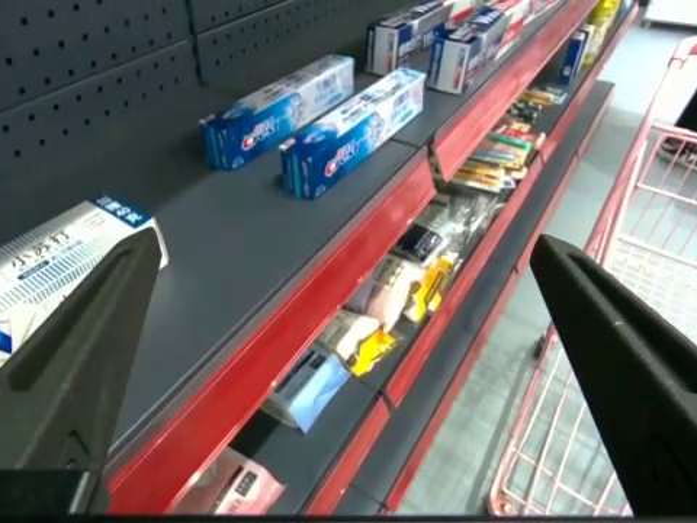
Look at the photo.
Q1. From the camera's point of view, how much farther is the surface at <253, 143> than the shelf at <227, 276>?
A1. Approx. 115 mm.

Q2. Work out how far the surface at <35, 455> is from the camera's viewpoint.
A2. Approx. 64 mm.

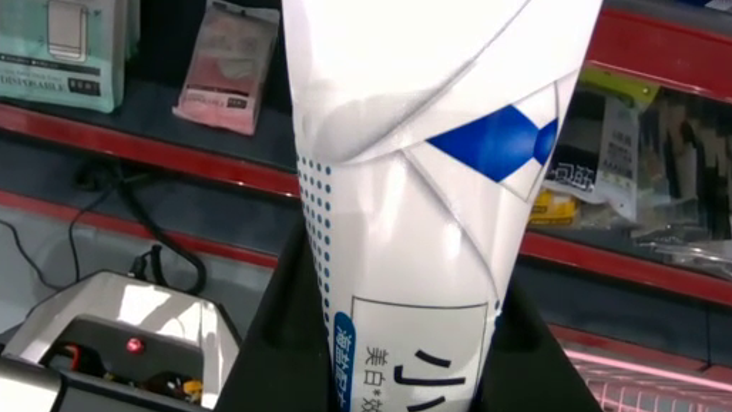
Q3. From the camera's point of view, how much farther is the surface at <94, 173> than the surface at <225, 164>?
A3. Approx. 375 mm.

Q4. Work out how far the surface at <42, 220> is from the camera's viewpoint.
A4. Approx. 1122 mm.

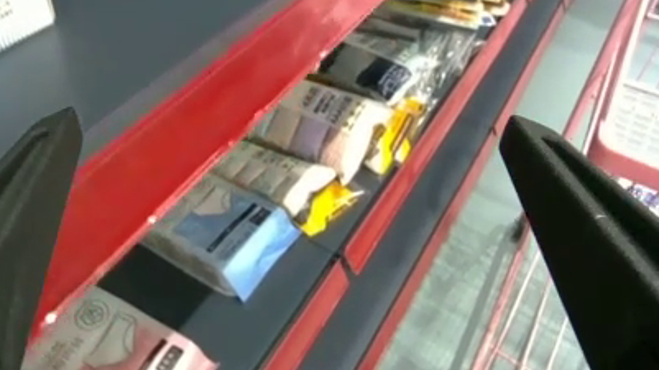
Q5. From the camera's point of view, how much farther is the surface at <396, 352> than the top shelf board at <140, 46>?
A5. Approx. 950 mm.

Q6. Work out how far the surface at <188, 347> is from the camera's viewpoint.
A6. Approx. 551 mm.

